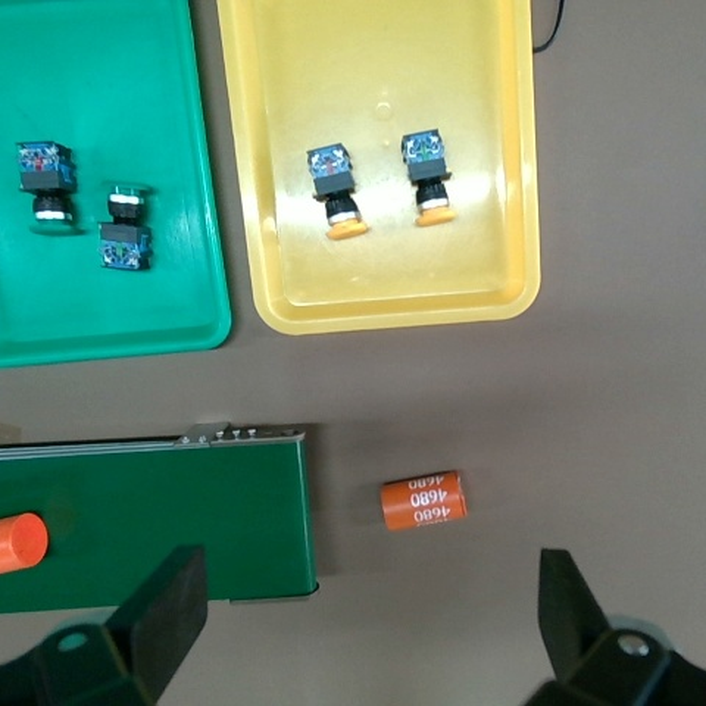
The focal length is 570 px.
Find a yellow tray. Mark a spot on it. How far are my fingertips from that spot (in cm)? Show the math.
Where the fingertips would meet: pixel (378, 562), depth ≈ 16.4 cm
Yellow tray: pixel (399, 308), depth ≈ 54.4 cm
Forward = object depth - fingertip depth = 54.4 - 16.4 = 38.0 cm
Right of the fingertips ≈ -0.5 cm
Down from the fingertips ≈ -10.5 cm
Total distance = √(forward² + right² + down²) = √(38.0² + (-0.5)² + (-10.5)²) = 39.4 cm
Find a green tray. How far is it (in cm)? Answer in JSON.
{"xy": [90, 336], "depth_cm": 55.0}
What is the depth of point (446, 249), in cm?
54.7
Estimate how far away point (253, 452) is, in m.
0.51
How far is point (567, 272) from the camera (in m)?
0.55
